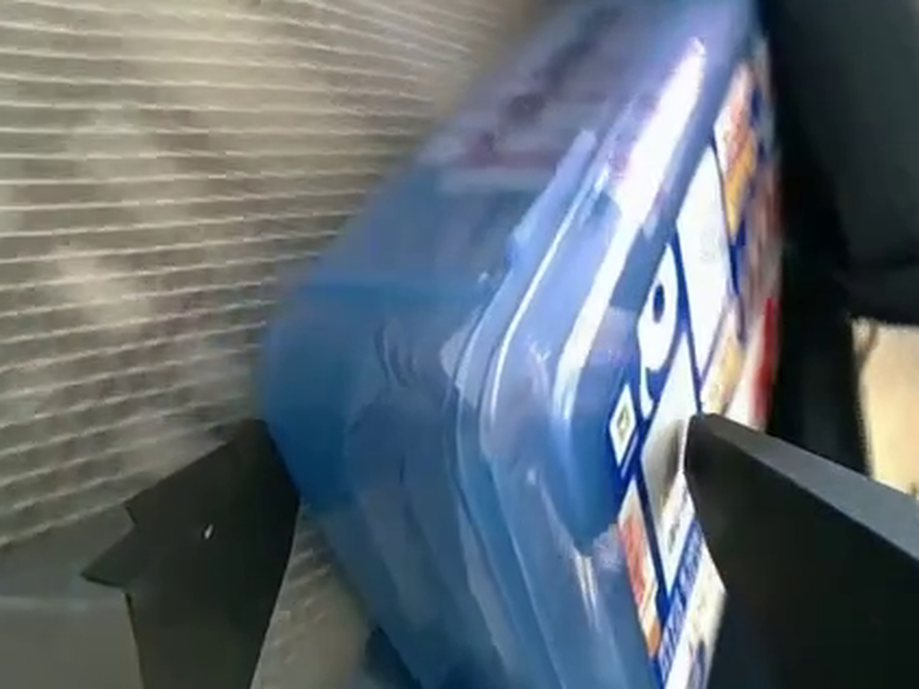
What horizontal-and-vertical displacement aligns the gripper with the blue plastic box near (587, 346) in mm? right by 10 / up by 21
